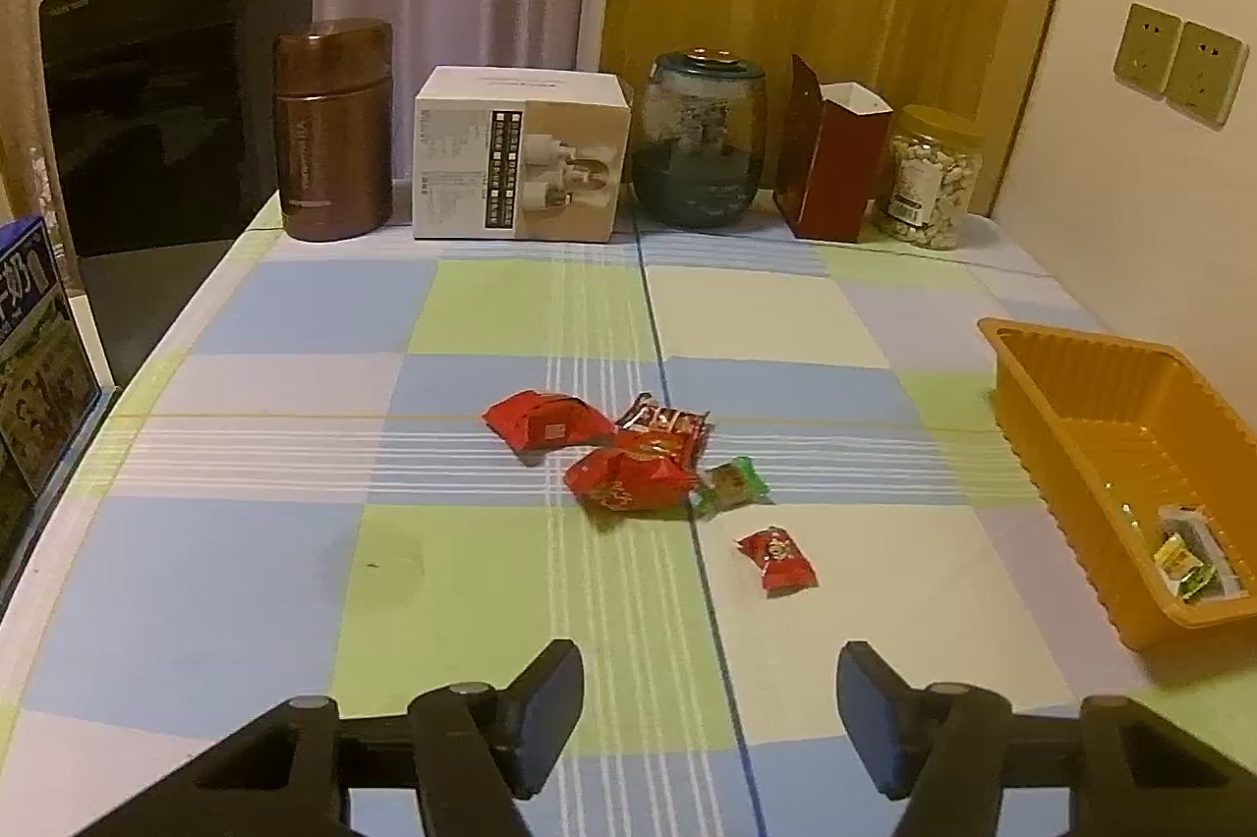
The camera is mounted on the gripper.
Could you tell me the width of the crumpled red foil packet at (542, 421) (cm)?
Around 3.4 cm, I'd say.
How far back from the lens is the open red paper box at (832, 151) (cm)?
It's roughly 64.3 cm from the lens.
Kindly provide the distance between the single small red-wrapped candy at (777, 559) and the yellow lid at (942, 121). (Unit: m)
Estimated: 0.557 m.
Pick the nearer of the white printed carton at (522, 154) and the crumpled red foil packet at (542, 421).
The nearer one is the crumpled red foil packet.
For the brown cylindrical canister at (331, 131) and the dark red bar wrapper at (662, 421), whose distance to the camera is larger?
the brown cylindrical canister
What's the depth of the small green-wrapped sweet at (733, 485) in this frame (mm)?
About 405 mm from the camera.
